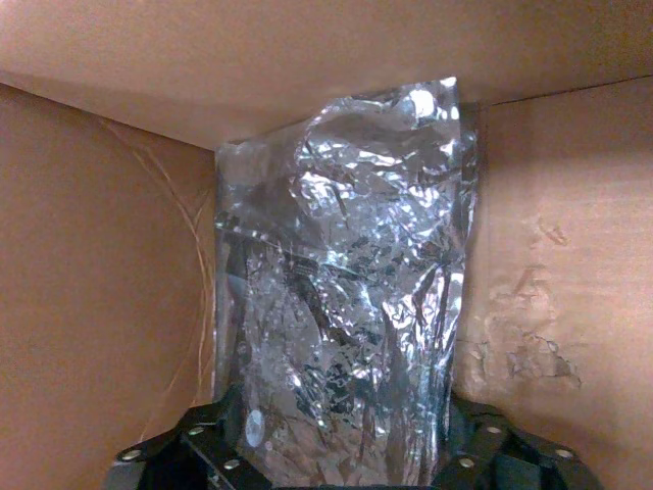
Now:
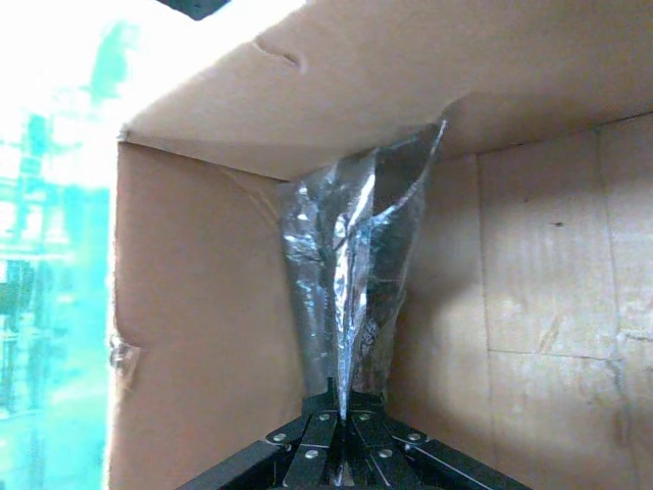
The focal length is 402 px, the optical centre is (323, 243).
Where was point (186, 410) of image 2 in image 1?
[34, 379]
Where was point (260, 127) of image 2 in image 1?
[122, 67]
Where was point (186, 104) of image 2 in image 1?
[16, 25]
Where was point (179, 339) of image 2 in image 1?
[29, 301]
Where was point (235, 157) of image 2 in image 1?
[109, 104]
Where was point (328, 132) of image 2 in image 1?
[202, 81]
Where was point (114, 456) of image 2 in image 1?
out of view
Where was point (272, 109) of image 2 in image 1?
[127, 45]
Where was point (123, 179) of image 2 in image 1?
out of view
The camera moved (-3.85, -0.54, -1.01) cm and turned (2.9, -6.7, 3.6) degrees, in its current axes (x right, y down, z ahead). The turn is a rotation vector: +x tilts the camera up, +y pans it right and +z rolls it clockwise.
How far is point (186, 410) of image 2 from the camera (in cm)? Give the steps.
Same point in image 1: (34, 379)
Lens distortion: small
Corrected for the turn = (34, 379) rotated by (-2.9, 6.7, -3.6) degrees = (104, 407)
Shift in x = 104 - 186 = -82 px
Pixels from centre = 104 - 323 = -219 px
Depth = (focal length · move right - pixels from centre · move ahead) / shift = (402 · (-3.85) - (-219) · (-1.01)) / (-82) = (-1547.7 - 221.19) / (-82) = -1768.89 / (-82) = 21.6 cm
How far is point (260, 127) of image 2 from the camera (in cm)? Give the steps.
Same point in image 1: (122, 67)
Lens distortion: small
Corrected for the turn = (122, 67) rotated by (-2.9, 6.7, -3.6) degrees = (172, 109)
Shift in x = 172 - 260 = -88 px
Pixels from centre = 172 - 323 = -151 px
Depth = (focal length · move right - pixels from centre · move ahead) / shift = (402 · (-3.85) - (-151) · (-1.01)) / (-88) = (-1547.7 - 152.51) / (-88) = -1700.21 / (-88) = 19.3 cm
